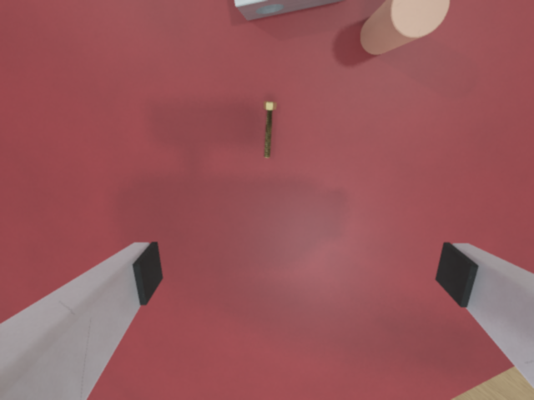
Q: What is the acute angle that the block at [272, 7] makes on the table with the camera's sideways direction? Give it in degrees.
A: 9
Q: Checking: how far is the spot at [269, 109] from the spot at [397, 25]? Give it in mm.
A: 93
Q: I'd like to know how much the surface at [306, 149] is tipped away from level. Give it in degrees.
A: 0
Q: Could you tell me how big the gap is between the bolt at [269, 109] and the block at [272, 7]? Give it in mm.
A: 51
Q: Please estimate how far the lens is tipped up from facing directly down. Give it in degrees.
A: 23
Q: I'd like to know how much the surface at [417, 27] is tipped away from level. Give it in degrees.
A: 0
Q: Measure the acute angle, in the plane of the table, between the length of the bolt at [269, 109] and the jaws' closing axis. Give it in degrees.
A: 86
